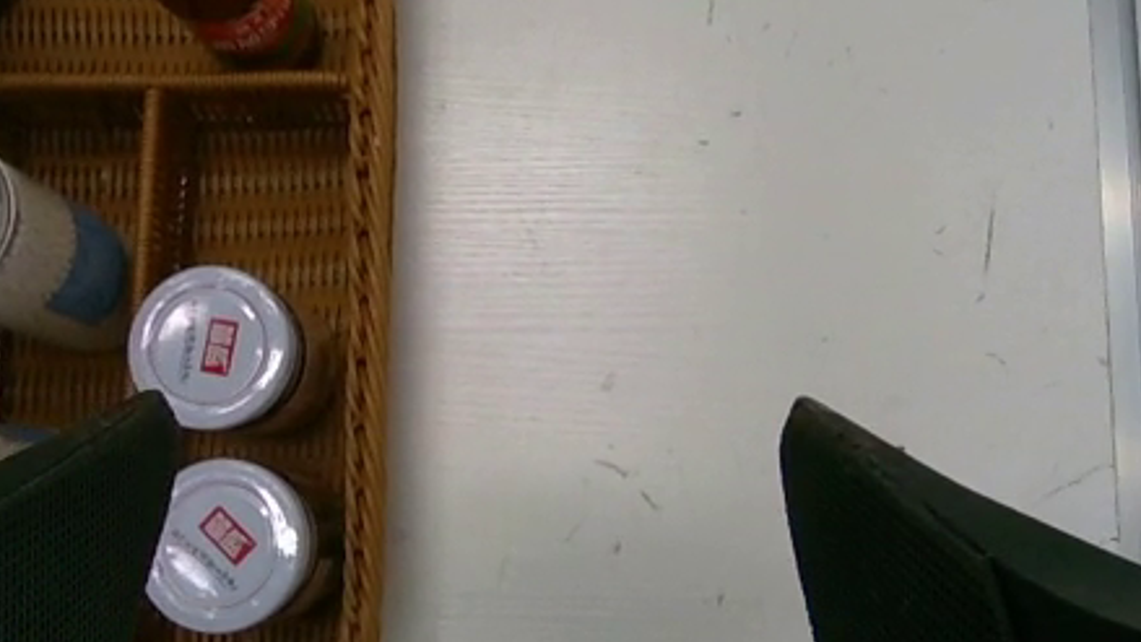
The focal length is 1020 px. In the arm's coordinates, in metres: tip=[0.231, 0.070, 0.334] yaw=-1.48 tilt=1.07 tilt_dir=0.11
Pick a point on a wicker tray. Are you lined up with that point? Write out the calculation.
Wicker tray: at (248, 170)
Where the gripper would land, going straight down: (530, 465)
Offset right in the image ≈ -0.137 m
Offset up in the image ≈ 0.139 m
Image right, in the arm's axes = (cos(yaw), sin(yaw)) = (cos(-1.48), sin(-1.48)) = (0.091, -0.996)
Image up, in the arm's axes = (-sin(yaw), cos(yaw)) = (0.996, 0.091)
Move = offset right × image right + offset up × image up = -0.137 × (0.091, -0.996) + 0.139 × (0.996, 0.091) = (0.126, 0.149) m
Goal = tip + move = (0.231, 0.070) + (0.126, 0.149) = (0.357, 0.219) m
Length of the move = √(0.126² + 0.149²) = 0.195 m
Lined up (within 0.02 m)? 0.195 ≥ 0.02, so no
